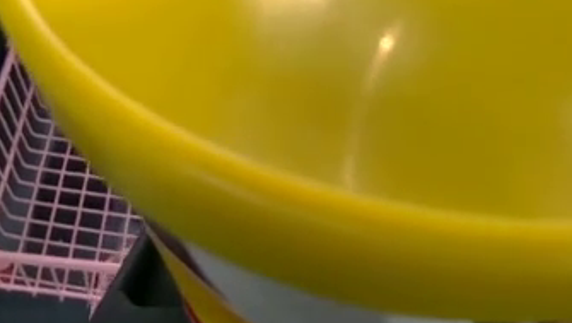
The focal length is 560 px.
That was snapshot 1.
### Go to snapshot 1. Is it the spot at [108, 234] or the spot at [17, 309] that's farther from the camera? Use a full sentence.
Comparing how far the spot at [108, 234] and the spot at [17, 309] are from the camera, the farther is the spot at [17, 309].

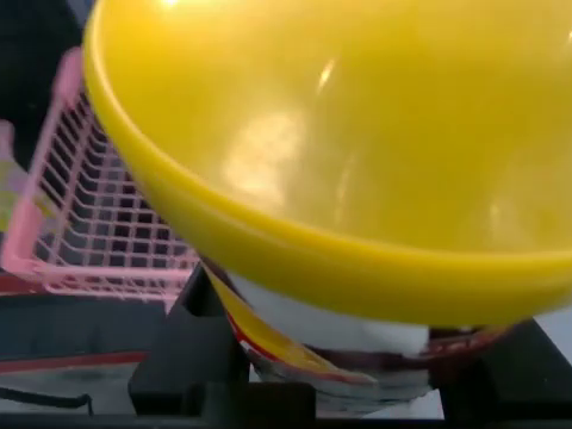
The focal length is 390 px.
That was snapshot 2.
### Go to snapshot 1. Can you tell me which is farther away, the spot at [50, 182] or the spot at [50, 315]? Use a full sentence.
Between the spot at [50, 182] and the spot at [50, 315], the one lying at greater depth is the spot at [50, 315].

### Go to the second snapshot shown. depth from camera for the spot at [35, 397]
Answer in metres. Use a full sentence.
The z-distance from the camera to the spot at [35, 397] is 0.937 metres.

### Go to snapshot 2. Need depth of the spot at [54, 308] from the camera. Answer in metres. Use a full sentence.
The spot at [54, 308] sits 0.961 metres from the camera.

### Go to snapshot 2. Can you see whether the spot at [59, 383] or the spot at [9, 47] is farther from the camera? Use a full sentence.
Comparing the spot at [59, 383] with the spot at [9, 47], the object at greater depth is the spot at [59, 383].

